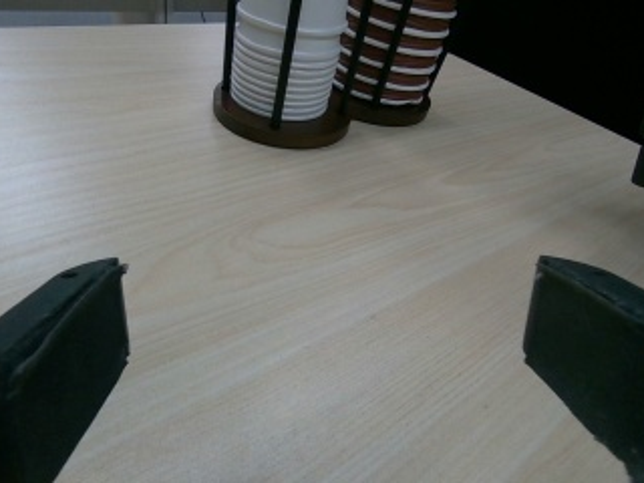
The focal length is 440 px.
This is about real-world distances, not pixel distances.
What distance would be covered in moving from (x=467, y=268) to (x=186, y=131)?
202 millimetres

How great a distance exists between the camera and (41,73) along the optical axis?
0.315m

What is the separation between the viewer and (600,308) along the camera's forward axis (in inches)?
2.99

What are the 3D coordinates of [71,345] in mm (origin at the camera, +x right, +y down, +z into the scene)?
(-40, 17, 67)

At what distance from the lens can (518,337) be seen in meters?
0.216

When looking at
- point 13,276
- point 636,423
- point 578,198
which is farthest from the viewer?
point 578,198

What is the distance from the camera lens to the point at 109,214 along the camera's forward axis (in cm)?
21.7

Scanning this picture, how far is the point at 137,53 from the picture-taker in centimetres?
37.8

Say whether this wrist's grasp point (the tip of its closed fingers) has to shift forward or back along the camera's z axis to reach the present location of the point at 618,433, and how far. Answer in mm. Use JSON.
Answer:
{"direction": "back", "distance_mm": 41}

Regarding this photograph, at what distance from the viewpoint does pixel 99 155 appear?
25.2 cm

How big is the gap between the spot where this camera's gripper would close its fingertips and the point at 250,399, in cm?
7.5

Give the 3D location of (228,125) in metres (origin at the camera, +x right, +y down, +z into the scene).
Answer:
(-0.067, -0.082, 0.307)

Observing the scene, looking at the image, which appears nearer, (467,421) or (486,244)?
(467,421)

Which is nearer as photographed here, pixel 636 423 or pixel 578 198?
pixel 636 423

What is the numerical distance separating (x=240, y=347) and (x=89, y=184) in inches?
5.21

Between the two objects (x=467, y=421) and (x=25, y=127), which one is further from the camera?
(x=25, y=127)

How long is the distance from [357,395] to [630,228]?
267 millimetres

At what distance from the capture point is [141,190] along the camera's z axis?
23.6cm

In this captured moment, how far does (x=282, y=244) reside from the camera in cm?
22.9

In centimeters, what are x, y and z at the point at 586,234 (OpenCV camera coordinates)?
(17.8, -0.5, 30.6)

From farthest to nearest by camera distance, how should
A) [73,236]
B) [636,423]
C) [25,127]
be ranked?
[25,127] > [73,236] > [636,423]

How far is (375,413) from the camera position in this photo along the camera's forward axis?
6.62 inches

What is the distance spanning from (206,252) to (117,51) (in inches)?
10.58

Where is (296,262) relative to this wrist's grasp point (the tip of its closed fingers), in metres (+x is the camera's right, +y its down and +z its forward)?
(-0.015, 0.003, 0.107)

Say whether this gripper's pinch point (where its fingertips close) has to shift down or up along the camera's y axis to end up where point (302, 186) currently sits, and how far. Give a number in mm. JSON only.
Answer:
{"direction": "up", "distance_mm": 42}

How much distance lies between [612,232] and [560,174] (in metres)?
0.073

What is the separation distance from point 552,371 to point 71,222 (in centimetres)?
20.8
